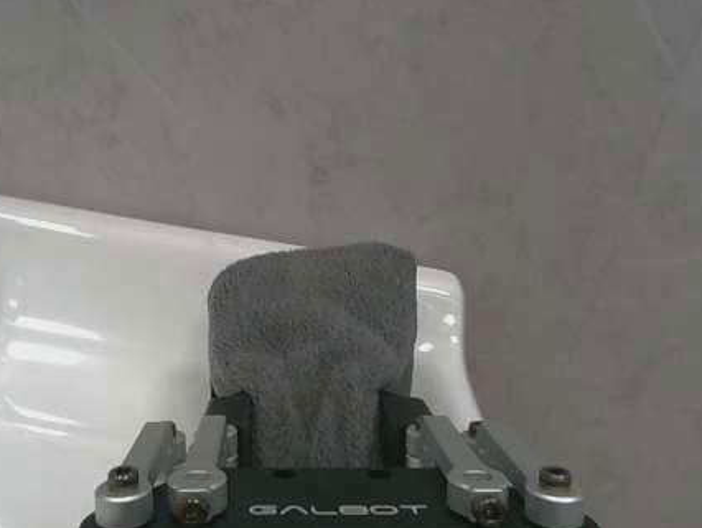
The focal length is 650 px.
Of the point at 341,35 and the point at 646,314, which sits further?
the point at 646,314

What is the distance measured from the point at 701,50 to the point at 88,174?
0.895ft

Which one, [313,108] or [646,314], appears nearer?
[313,108]

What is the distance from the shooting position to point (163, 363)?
273 mm

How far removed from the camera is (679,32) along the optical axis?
0.918 ft

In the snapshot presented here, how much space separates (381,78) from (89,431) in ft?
0.625

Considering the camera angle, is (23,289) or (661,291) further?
(661,291)

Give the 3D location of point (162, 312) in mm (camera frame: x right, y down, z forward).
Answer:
(-85, 22, 278)

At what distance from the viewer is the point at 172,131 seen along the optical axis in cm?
27.9

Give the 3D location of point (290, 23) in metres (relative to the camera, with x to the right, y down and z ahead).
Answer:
(-0.026, -0.100, 0.265)

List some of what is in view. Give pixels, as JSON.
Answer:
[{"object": "dark grey towel", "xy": [312, 342]}]

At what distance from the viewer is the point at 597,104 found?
0.289 meters

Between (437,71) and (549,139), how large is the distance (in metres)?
0.060

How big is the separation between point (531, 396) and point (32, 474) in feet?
0.809

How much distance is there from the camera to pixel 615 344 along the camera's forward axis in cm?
33.6

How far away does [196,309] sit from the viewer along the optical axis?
0.281 meters

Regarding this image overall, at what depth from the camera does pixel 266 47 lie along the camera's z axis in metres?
0.268

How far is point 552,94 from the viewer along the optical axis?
28.6 cm
